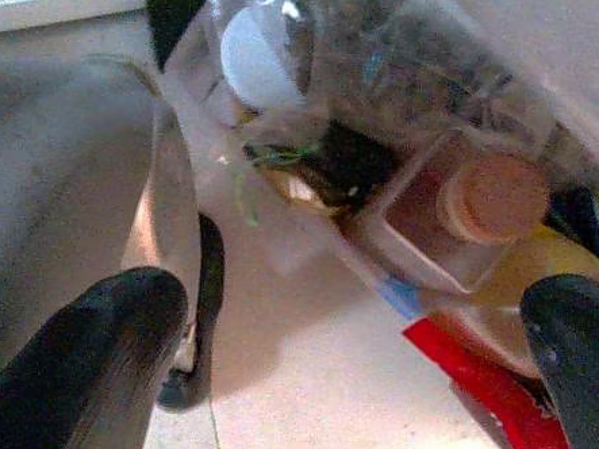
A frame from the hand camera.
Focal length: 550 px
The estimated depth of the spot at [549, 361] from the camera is 9.4 cm.
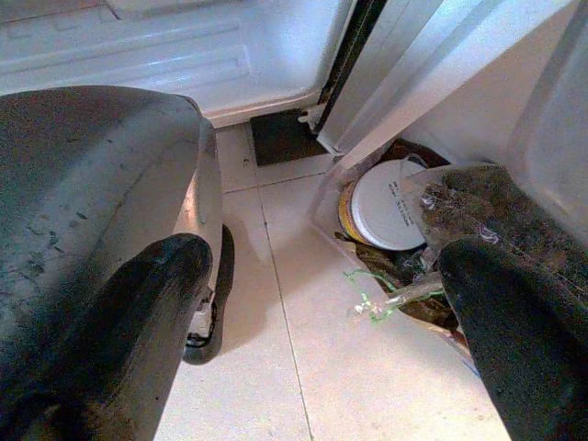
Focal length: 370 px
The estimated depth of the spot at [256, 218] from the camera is 56.2 cm.
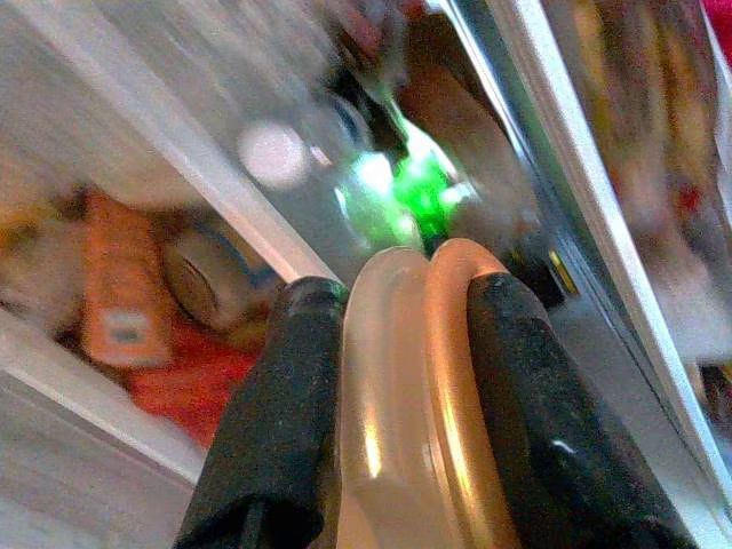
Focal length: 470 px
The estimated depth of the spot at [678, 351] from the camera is 30.3 cm.
